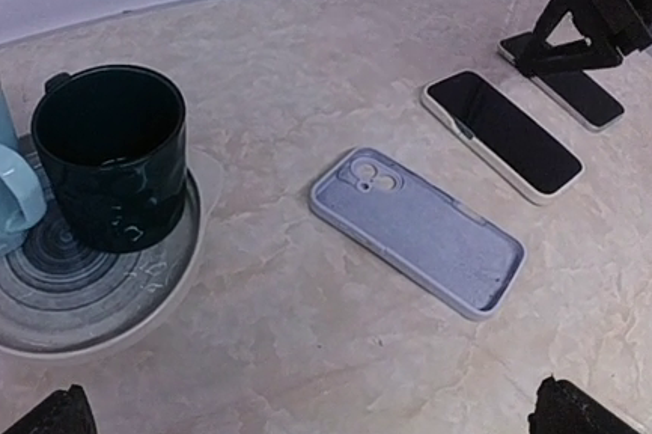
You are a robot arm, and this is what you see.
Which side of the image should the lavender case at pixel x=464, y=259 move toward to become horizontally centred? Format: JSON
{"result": "left"}
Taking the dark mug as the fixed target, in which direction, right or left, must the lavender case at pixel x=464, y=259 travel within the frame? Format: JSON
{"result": "left"}
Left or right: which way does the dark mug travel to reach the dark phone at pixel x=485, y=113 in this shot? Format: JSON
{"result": "right"}
